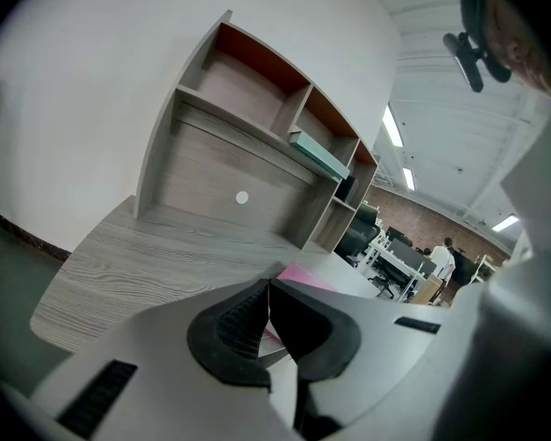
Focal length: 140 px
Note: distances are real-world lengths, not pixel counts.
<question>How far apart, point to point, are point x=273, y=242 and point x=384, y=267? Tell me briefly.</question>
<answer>The estimated distance from point x=384, y=267 to point x=273, y=242 is 274 centimeters.</answer>
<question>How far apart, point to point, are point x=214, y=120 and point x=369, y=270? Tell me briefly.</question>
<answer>The estimated distance from point x=369, y=270 to point x=214, y=120 is 316 centimeters.</answer>
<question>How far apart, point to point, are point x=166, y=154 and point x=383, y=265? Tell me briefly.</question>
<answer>The estimated distance from point x=383, y=265 to point x=166, y=154 is 322 centimeters.</answer>
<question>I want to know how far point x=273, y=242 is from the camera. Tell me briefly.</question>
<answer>Point x=273, y=242 has a depth from the camera of 58 centimeters.</answer>
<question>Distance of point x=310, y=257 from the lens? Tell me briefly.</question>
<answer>Point x=310, y=257 has a depth from the camera of 61 centimeters.</answer>
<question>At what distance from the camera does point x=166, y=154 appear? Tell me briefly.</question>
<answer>Along the camera's viewing axis, point x=166, y=154 is 33 centimeters out.</answer>
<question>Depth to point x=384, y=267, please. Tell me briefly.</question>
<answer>From the lens, point x=384, y=267 is about 224 centimeters away.</answer>
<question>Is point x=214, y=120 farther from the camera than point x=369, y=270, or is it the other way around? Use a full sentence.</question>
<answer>When point x=214, y=120 and point x=369, y=270 are compared by camera distance, the farther is point x=369, y=270.</answer>
